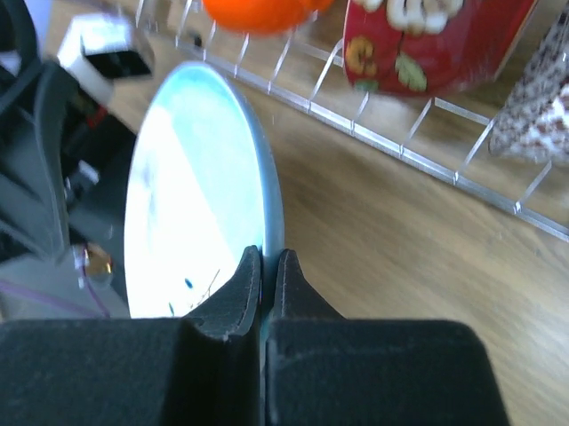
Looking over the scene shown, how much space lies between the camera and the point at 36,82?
213 mm

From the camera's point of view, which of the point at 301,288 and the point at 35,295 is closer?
the point at 301,288

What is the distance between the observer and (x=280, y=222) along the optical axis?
13.4cm

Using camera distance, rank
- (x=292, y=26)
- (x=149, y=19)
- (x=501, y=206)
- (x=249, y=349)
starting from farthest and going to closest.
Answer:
(x=149, y=19), (x=501, y=206), (x=292, y=26), (x=249, y=349)

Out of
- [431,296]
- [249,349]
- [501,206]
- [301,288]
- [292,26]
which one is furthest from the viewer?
[431,296]

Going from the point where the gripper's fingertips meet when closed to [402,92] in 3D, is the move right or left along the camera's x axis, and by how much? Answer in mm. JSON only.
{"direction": "right", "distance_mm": 64}

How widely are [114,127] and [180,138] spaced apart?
0.109 m

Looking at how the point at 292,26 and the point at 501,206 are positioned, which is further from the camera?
the point at 501,206

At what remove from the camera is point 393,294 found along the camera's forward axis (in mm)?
292

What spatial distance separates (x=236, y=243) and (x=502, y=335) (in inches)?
8.23

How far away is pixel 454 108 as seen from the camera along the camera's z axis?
254 mm

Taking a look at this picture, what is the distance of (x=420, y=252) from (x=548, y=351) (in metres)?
0.107

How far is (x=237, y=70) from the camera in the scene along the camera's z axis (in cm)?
34.7

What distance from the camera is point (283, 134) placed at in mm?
329

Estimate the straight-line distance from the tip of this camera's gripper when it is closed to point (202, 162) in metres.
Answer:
0.098

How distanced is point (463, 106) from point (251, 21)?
0.525 feet

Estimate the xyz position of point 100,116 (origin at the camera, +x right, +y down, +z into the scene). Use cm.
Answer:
(-15.3, -8.1, 28.4)

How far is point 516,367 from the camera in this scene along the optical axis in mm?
252

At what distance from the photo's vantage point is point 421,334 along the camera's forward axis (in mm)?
33

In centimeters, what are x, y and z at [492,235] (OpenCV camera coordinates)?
(14.9, 1.5, 25.1)

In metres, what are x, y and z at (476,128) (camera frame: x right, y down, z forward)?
(0.136, -0.062, 0.249)

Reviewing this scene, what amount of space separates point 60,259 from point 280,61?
0.791ft

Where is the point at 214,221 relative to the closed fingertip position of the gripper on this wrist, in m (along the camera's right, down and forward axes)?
(-0.039, -0.016, 0.068)

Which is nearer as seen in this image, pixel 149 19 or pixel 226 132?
pixel 226 132

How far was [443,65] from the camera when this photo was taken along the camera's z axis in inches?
5.99

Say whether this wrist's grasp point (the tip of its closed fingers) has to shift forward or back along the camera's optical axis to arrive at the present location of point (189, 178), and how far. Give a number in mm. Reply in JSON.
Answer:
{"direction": "forward", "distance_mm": 84}

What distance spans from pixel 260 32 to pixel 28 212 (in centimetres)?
18.4
